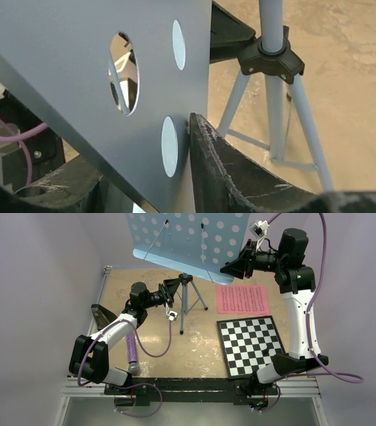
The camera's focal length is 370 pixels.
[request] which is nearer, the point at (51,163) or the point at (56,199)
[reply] point at (56,199)
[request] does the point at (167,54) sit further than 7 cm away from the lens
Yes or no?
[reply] Yes.
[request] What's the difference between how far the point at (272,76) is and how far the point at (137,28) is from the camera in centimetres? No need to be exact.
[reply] 26
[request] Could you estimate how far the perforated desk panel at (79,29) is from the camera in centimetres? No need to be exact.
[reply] 8
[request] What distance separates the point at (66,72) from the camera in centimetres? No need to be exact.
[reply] 7
